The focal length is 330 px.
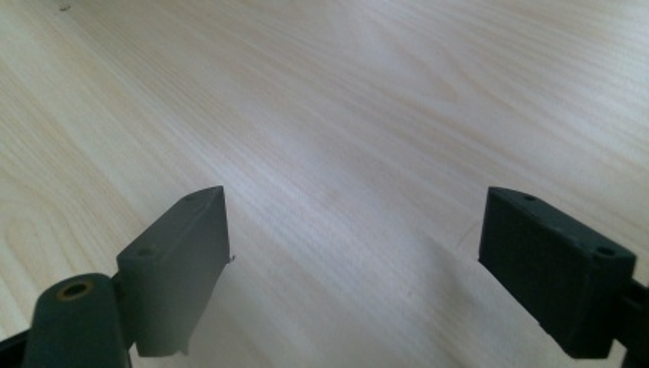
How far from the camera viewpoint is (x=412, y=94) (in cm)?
15.7

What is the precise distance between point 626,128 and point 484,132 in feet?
0.213

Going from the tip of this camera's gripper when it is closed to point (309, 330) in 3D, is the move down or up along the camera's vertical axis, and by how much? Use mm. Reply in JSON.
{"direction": "down", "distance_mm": 42}

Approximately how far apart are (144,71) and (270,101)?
2.66 inches

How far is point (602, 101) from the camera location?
0.510 feet

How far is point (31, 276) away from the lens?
118mm

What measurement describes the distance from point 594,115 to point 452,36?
78 mm

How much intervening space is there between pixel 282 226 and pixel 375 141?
2.14 inches

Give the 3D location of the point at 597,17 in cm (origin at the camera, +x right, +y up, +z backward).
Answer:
(15.2, 9.2, -18.4)

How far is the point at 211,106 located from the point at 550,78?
16.4 centimetres

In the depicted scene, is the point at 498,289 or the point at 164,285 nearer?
the point at 164,285

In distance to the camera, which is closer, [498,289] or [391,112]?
[498,289]

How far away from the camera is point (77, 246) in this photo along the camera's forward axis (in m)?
0.123

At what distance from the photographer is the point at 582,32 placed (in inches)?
7.01

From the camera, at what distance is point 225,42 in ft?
0.573

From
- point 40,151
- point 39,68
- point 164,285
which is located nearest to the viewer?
point 164,285

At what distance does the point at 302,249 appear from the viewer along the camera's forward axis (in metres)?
0.122

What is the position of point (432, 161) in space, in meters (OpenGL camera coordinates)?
(0.046, 0.009, -0.140)

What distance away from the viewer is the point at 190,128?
0.148 meters

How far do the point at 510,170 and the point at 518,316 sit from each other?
0.058 meters

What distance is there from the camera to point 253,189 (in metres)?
0.134

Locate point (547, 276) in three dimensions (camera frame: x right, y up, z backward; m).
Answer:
(0.048, -0.020, -0.071)

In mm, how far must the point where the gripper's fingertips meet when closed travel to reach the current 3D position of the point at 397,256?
28

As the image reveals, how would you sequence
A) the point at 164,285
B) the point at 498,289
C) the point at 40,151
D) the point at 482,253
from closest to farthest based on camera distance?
1. the point at 164,285
2. the point at 482,253
3. the point at 498,289
4. the point at 40,151

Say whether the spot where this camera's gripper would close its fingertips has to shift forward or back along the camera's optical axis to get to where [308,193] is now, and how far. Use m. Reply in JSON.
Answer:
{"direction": "forward", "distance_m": 0.021}

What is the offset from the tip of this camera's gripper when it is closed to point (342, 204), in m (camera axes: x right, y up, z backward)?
(-0.002, -0.002, -0.018)
